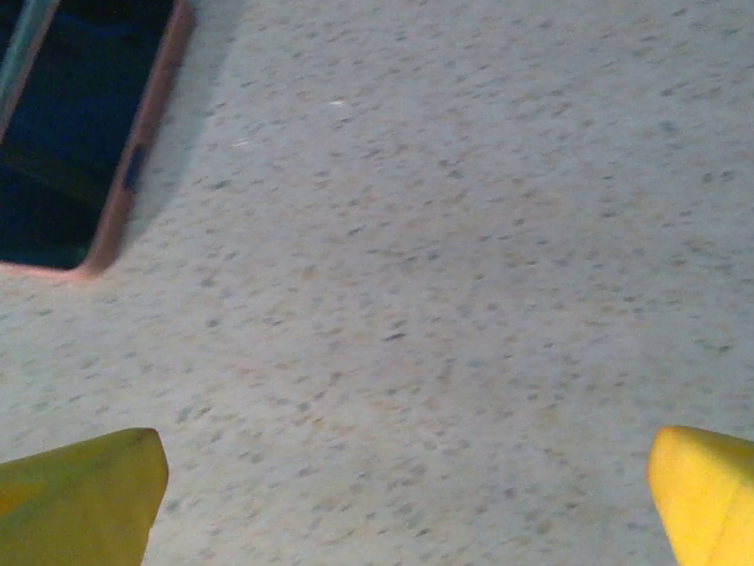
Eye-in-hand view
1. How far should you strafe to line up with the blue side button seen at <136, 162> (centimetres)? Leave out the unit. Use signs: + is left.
+11.9
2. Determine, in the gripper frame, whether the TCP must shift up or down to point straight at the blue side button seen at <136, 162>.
up
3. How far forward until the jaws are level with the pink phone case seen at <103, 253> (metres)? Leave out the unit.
0.118
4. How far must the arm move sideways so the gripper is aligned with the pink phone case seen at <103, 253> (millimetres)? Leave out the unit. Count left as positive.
+127
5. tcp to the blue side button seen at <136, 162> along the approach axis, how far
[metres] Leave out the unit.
0.146
